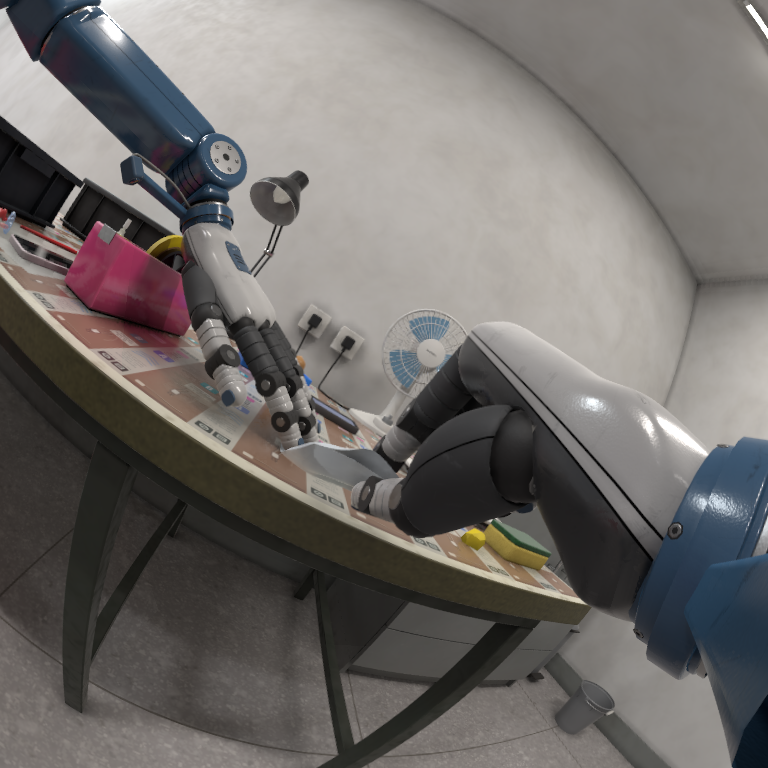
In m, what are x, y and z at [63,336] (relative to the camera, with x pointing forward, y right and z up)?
(0.167, -0.242, 0.036)

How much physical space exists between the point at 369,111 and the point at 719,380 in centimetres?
234.2

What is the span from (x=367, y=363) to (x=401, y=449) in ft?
3.136

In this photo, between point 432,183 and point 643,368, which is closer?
point 432,183

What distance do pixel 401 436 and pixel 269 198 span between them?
0.770 m

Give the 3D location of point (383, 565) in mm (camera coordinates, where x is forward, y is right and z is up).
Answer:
(242, 0, -146)

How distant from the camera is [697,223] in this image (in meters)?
1.265

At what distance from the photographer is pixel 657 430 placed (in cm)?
6.2

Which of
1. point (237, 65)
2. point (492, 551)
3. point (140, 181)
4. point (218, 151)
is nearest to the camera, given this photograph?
point (140, 181)

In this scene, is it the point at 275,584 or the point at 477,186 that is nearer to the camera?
the point at 275,584

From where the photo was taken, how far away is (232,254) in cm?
30.8

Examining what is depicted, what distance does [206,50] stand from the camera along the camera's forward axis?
813 millimetres

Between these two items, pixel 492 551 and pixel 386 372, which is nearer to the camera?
pixel 492 551

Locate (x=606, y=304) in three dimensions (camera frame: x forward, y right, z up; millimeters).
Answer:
(1396, 1124, 402)

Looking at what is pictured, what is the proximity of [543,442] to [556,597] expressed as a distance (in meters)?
0.362

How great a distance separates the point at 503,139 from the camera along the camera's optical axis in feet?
3.870

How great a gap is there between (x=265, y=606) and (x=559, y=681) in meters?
1.632

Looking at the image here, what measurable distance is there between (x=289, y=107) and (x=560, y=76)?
1462 millimetres

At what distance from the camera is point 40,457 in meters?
0.697

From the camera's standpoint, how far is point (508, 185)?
1.207m

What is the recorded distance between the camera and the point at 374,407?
117.6 cm

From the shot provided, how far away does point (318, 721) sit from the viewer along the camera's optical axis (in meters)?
0.551

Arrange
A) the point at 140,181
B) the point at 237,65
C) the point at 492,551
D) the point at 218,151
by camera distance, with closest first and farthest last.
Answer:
the point at 140,181 → the point at 218,151 → the point at 492,551 → the point at 237,65
